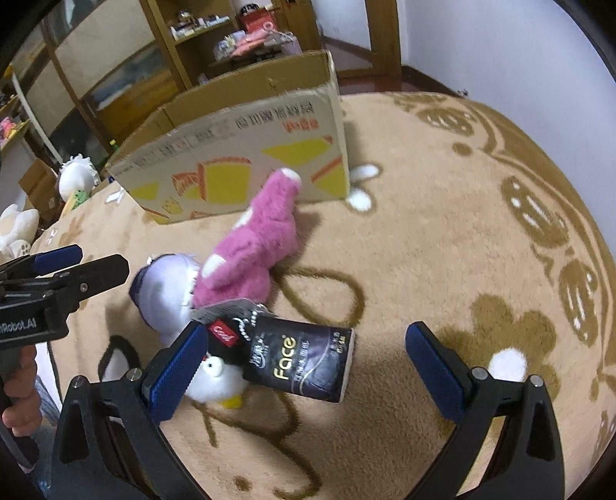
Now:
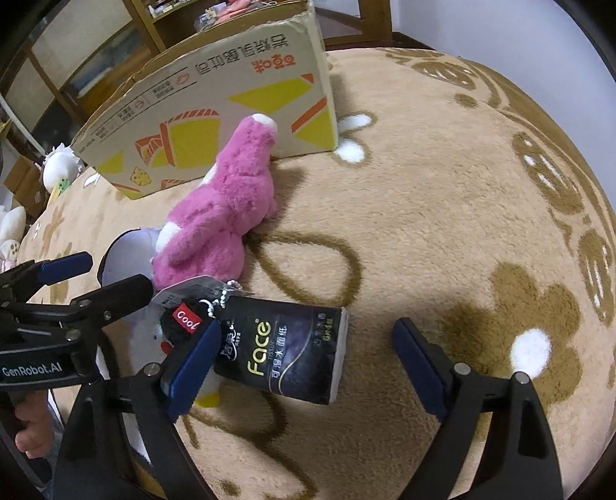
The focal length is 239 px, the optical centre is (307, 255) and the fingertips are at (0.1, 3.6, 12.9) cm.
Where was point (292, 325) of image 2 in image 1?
[313, 341]
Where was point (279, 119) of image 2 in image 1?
[302, 173]
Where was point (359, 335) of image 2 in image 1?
[361, 350]
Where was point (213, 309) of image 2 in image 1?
[244, 326]
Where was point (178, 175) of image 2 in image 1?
[208, 208]
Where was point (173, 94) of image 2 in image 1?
[213, 141]
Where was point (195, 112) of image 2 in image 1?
[230, 158]
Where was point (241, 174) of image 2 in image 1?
[272, 219]
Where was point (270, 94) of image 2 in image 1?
[296, 150]
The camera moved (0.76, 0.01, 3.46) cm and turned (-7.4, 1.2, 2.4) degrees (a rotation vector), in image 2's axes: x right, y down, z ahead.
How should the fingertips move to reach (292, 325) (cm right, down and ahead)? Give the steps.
Same point in image 1: (313, 341)
Lens distortion: too large to triangulate
Depth ≈ 10.4 cm
Right of the camera ≈ -0.7 cm
Down from the camera ≈ 3.2 cm
From the fingertips = (right, down, depth) − fingertips = (-0.7, 3.2, 10.4) − (0.1, 3.6, 12.9) = (-0.8, -0.4, -2.5) cm
Would closing now pinch that exact spot? maybe
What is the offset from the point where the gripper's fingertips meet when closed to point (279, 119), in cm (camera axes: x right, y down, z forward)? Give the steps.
Same point in image 1: (302, 173)
Lens distortion: too large to triangulate
Depth ≈ 14.3 cm
Right of the camera ≈ -1.9 cm
Down from the camera ≈ -9.3 cm
From the fingertips = (right, down, depth) − fingertips = (-1.9, -9.3, 14.3) − (0.1, 3.6, 12.9) = (-2.0, -12.9, 1.4) cm
Would closing now pinch that exact spot? no
